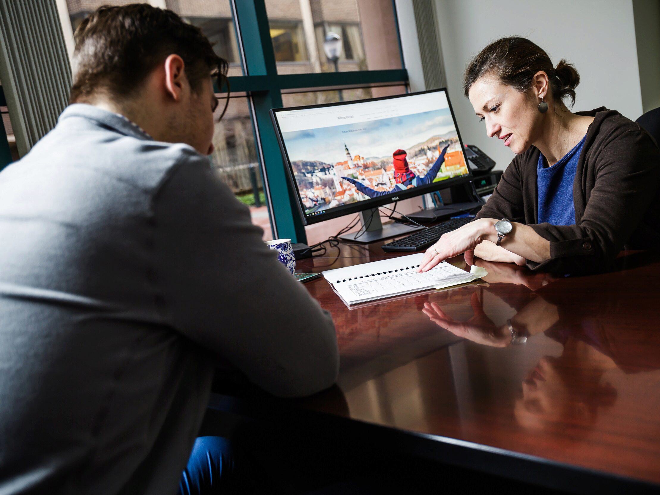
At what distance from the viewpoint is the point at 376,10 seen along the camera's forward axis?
9.51ft

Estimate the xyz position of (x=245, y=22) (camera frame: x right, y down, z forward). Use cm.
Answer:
(-37, -99, 225)

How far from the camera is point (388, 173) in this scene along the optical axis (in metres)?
1.88

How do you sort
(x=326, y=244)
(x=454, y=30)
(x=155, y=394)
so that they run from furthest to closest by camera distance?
(x=454, y=30)
(x=326, y=244)
(x=155, y=394)

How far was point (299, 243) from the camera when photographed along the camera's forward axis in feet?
7.11

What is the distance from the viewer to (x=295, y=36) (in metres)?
2.55

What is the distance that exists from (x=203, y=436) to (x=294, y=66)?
1.88 meters

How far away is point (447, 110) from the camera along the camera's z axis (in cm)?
204

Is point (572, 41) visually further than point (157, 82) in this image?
Yes

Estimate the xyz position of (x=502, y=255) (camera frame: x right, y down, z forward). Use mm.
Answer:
(430, 21, 1286)

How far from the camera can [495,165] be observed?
2366 millimetres

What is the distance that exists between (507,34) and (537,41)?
157mm

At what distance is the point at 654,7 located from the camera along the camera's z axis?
251 centimetres

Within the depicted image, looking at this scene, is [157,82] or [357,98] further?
[357,98]

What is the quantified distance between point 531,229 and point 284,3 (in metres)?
1.82

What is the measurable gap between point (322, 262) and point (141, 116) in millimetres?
990

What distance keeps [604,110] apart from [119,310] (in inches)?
51.2

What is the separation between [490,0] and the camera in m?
2.70

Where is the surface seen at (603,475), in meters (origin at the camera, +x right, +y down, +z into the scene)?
(0.23, 0.19, 0.44)

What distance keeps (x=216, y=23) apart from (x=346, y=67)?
737mm

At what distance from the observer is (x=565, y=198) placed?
151cm

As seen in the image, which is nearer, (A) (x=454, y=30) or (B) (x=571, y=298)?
(B) (x=571, y=298)

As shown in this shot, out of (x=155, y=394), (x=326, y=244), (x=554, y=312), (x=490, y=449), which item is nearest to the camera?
(x=490, y=449)
